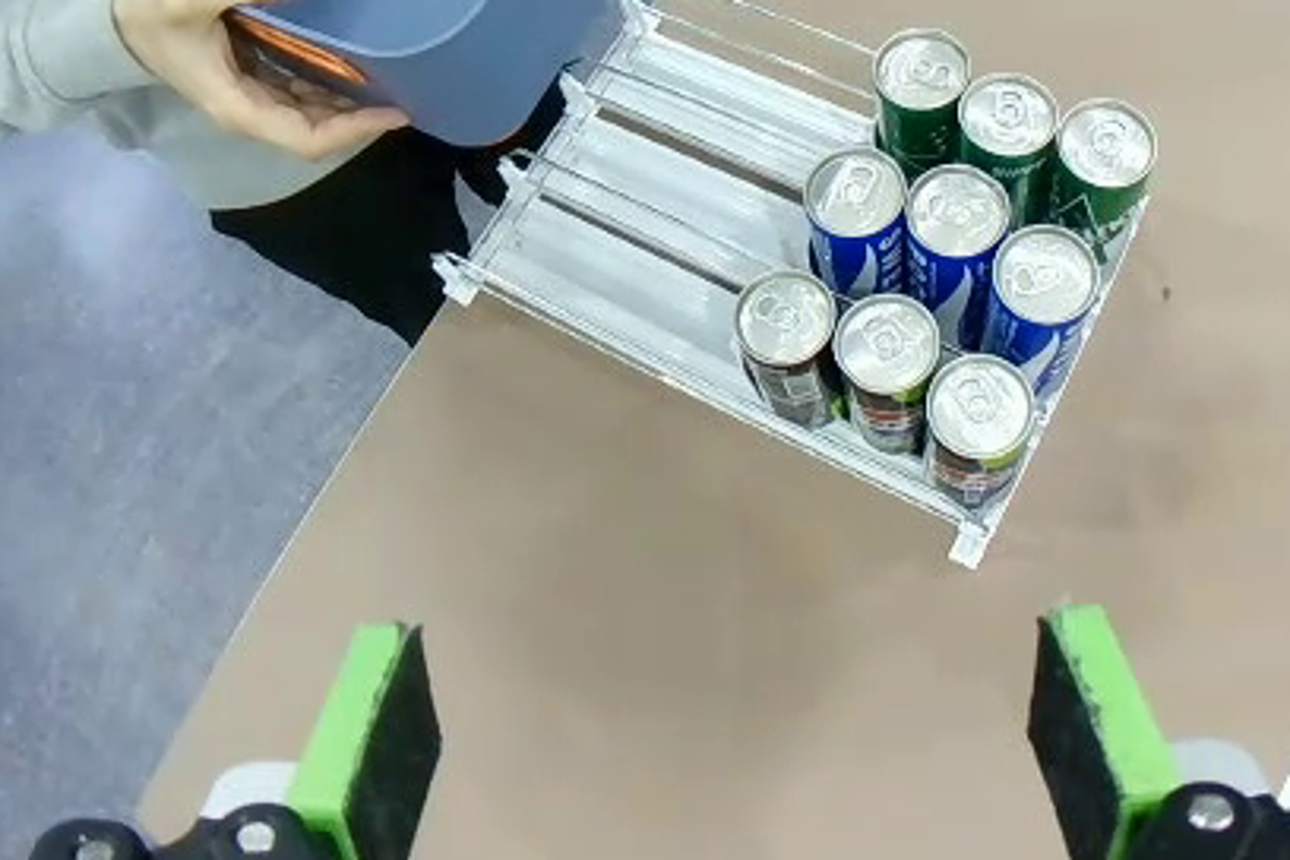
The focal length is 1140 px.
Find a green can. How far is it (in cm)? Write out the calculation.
Pixel: (1007, 115)
Endpoints: (959, 150), (1054, 150)
Apparent size = 1054 − 959 = 95 px
True size ≈ 4.9 cm
Distance = focal length × true size / apparent size = 1140 × 4.9 / 95 = 58.8 cm
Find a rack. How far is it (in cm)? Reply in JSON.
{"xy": [656, 203], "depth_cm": 73.2}
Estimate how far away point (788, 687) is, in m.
0.607
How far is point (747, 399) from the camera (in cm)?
66.8
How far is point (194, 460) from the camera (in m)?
1.690
